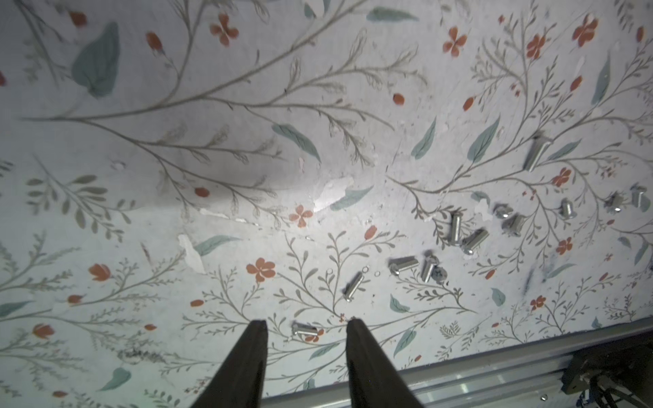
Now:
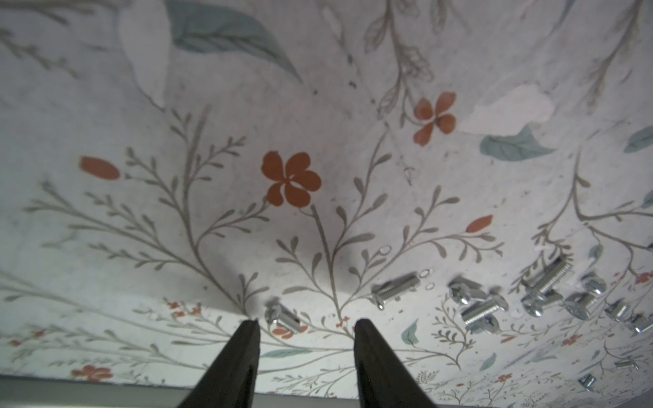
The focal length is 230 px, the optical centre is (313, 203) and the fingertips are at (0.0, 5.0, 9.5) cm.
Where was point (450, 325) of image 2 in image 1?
[421, 287]
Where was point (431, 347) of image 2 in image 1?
[426, 307]
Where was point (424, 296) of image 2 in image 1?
[380, 280]
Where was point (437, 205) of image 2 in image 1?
[336, 239]
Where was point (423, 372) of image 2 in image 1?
[443, 326]
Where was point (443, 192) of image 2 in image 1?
[333, 233]
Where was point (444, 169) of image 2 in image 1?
[323, 226]
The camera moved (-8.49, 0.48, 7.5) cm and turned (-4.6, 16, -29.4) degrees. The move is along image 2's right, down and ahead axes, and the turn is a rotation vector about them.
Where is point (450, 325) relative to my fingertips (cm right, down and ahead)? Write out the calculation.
Same point in image 1: (421, 287)
Lens distortion: small
Without the rotation = (421, 287) rotated by (4.6, -16, 29.4) degrees = (306, 286)
Parallax in x = 306 - 450 = -144 px
Pixels from centre = 306 - 313 = -7 px
Depth = (focal length * move right - pixels from centre * move ahead) / parallax = (230 * (-8.49) - (-7) * 7.5) / (-144) = (-1952.7 - (-52.5)) / (-144) = -1900.2 / (-144) = 13.2 cm
Right of the camera ~ 7.9 cm
Down from the camera ~ 6.6 cm
Offset = (right, down, depth) - fingertips = (7.9, 6.6, 13.2) - (0.0, 5.0, 9.5) = (7.9, 1.6, 3.7) cm
Would the fingertips close on that exact spot? no
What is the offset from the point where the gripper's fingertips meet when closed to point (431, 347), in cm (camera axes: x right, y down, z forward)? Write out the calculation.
Same point in image 1: (426, 307)
Lens distortion: small
Without the rotation = (426, 307) rotated by (4.6, -16, 29.4) degrees = (301, 303)
Parallax in x = 301 - 431 = -130 px
Pixels from centre = 301 - 313 = -12 px
Depth = (focal length * move right - pixels from centre * move ahead) / parallax = (230 * (-8.49) - (-12) * 7.5) / (-130) = (-1952.7 - (-90)) / (-130) = -1862.7 / (-130) = 14.3 cm
Right of the camera ~ 7.4 cm
Down from the camera ~ 8.5 cm
Offset = (right, down, depth) - fingertips = (7.4, 8.5, 14.3) - (0.0, 5.0, 9.5) = (7.4, 3.5, 4.8) cm
Would the fingertips close on that exact spot? no
